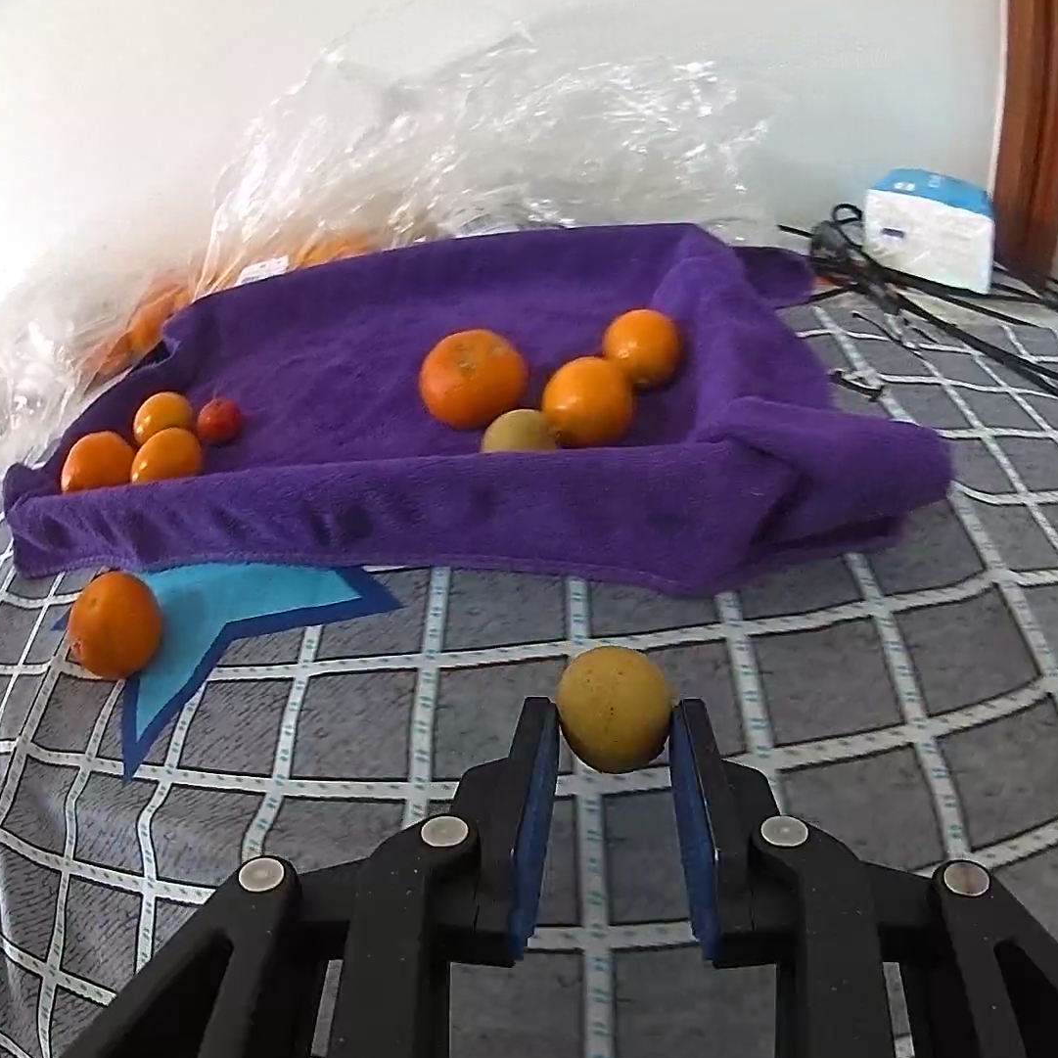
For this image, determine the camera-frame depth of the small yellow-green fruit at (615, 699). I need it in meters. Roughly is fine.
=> Depth: 0.11 m.
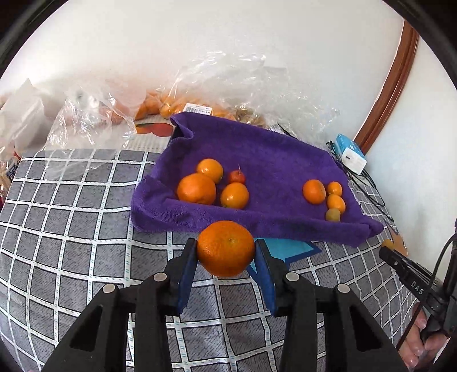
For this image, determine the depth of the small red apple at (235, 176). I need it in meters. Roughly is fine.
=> Depth: 0.23 m.
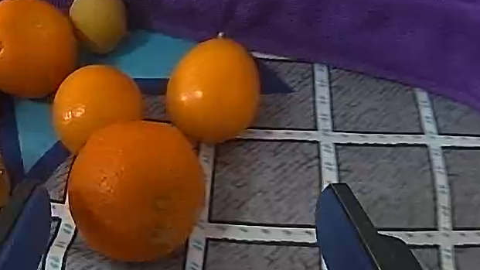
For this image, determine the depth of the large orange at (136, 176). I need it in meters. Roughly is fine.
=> Depth: 0.12 m.
